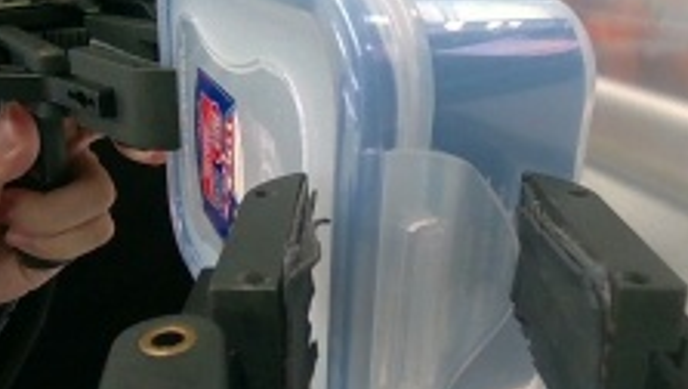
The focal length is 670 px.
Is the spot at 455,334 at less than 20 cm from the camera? Yes.
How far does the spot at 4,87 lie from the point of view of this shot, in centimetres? ~20.2 cm.
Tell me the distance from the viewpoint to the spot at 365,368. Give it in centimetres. ~9.4 cm.
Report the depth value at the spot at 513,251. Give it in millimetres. ~105 mm.
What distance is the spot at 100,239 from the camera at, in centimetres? ~28.1 cm.
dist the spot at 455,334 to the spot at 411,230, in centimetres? ~2.2 cm.
